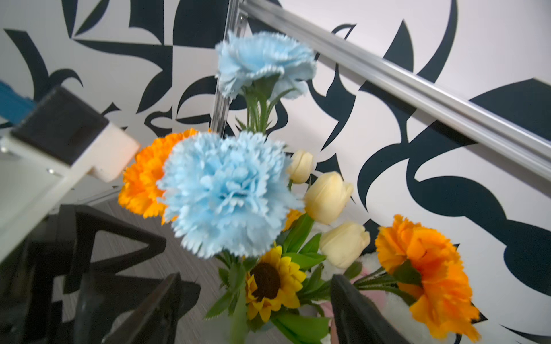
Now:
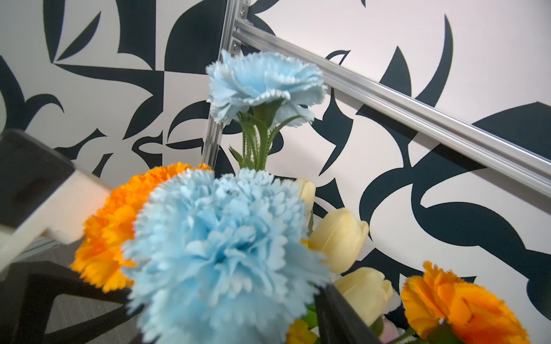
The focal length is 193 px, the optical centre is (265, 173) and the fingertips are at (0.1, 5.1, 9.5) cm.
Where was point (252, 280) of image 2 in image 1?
[244, 202]
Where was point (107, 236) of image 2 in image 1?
[143, 179]
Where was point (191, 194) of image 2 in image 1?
[202, 148]
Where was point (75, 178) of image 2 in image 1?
[111, 128]
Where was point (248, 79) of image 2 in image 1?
[250, 56]
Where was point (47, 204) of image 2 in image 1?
[92, 147]
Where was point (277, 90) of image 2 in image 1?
[273, 66]
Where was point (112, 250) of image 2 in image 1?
[147, 190]
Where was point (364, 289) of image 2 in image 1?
[346, 236]
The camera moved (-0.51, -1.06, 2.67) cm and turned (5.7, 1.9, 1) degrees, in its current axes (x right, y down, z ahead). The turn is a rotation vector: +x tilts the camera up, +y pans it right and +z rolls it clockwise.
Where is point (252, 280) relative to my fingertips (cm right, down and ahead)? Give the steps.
Match in image 1: (244, 202)
Lens distortion: small
Corrected for the turn = (244, 202) rotated by (-5.7, -1.9, -1) degrees = (238, 223)
Parallax in y = 223 - 280 = -57 px
Pixels from centre = 223 - 173 = 50 px
Depth = (focal length · move down - pixels from centre · move ahead) / parallax = (193 · (-1.06) - 50 · 2.67) / (-57) = (-204.58 - 133.5) / (-57) = -338.08 / (-57) = 5.9 cm
Right of the camera ≈ -0.4 cm
Down from the camera ≈ 3.1 cm
From the fingertips = (right, down, depth) - fingertips = (-0.4, 3.1, 5.9) - (0.1, 5.1, 9.5) = (-0.5, -2.0, -3.6) cm
Would the fingertips close on that exact spot? no
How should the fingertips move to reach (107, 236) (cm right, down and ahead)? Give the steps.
Match in image 1: (143, 179)
Lens distortion: small
Corrected for the turn = (143, 179) rotated by (-5.7, -1.9, -1) degrees = (133, 201)
Parallax in y = 201 - 236 = -35 px
Pixels from centre = 201 - 173 = 28 px
Depth = (focal length · move down - pixels from centre · move ahead) / parallax = (193 · (-1.06) - 28 · 2.67) / (-35) = (-204.58 - 74.76) / (-35) = -279.34 / (-35) = 8.0 cm
Right of the camera = (x - centre x) · depth / focal length = (107 - 265) · 8.0 / 193 = -6.5 cm
Down from the camera = (y - centre y) · depth / focal length = (236 - 173) · 8.0 / 193 = 2.6 cm
From the fingertips = (right, down, depth) - fingertips = (-6.5, 2.6, 8.0) - (0.1, 5.1, 9.5) = (-6.6, -2.5, -1.5) cm
Would the fingertips close on that exact spot? no
